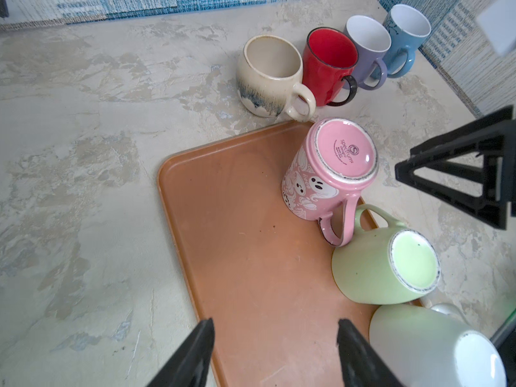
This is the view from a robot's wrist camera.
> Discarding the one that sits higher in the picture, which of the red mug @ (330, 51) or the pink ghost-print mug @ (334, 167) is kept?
the pink ghost-print mug
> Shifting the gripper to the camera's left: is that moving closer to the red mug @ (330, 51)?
no
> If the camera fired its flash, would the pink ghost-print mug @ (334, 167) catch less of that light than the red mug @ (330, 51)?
no
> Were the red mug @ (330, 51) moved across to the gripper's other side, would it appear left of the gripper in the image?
yes
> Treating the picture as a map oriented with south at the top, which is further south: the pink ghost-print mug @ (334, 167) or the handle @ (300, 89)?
the handle
